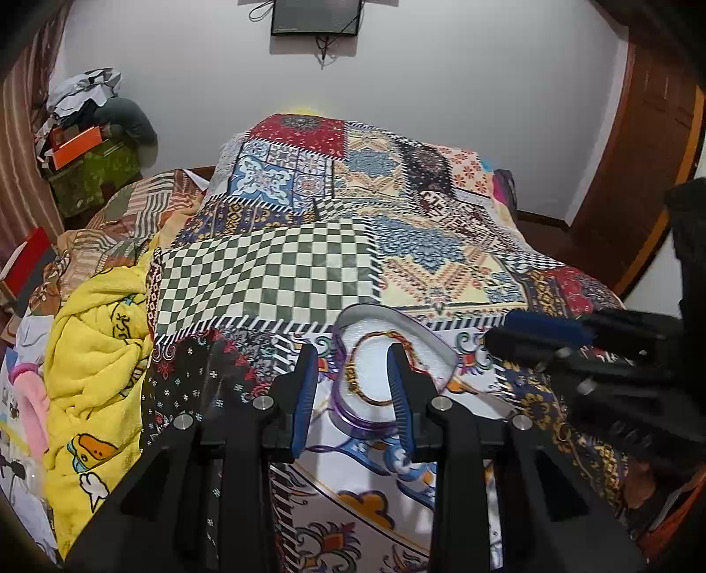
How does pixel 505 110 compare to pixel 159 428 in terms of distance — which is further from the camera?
pixel 505 110

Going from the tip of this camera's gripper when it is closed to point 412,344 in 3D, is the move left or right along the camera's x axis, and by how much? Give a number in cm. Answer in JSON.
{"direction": "right", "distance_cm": 4.7}

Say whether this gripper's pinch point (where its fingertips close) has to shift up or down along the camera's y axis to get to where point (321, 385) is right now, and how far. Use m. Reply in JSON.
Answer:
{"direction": "down", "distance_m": 0.042}

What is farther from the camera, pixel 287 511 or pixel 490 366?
pixel 490 366

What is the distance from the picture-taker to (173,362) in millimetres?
209

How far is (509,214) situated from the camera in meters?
0.691

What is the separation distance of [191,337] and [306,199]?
0.378 metres

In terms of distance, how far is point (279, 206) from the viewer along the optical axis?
1.503 feet

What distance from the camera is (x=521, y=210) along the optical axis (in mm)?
1692

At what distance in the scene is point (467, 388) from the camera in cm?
21.1

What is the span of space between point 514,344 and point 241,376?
0.625ft

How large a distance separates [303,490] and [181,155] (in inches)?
65.76

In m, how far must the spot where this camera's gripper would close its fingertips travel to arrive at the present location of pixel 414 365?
0.085

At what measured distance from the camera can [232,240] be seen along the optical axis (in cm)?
29.0

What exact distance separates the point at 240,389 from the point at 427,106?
1495 millimetres

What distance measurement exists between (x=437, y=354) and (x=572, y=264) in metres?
1.969

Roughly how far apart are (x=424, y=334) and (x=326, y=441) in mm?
112

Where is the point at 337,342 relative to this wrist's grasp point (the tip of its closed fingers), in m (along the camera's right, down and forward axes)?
(-0.012, 0.007, 0.062)

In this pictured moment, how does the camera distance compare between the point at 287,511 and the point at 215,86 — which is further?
the point at 215,86

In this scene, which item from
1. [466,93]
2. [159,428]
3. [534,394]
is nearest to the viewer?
[159,428]

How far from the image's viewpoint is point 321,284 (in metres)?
0.254

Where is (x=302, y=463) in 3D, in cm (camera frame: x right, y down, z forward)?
(-3.4, 11.7, 14.6)

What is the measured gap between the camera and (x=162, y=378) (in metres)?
0.205

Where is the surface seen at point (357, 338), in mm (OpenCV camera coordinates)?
(2, 40, 198)

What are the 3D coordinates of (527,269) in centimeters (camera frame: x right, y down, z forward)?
(23.4, -1.9, 31.4)

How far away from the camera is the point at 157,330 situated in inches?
8.91

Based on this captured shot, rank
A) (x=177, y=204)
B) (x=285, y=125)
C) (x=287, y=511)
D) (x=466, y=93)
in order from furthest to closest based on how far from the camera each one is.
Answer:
(x=466, y=93)
(x=177, y=204)
(x=285, y=125)
(x=287, y=511)
